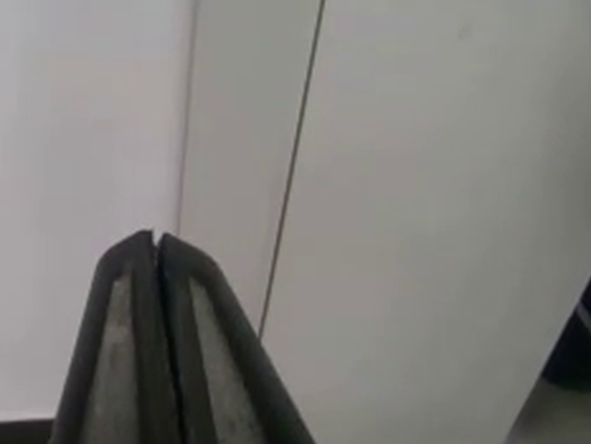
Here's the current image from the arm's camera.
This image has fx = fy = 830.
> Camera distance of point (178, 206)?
It's about 73.7 centimeters away.
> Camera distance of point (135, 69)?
It's about 65.4 centimeters away.
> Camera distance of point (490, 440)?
It's about 67.4 centimeters away.
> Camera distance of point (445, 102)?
It's about 45.3 centimeters away.
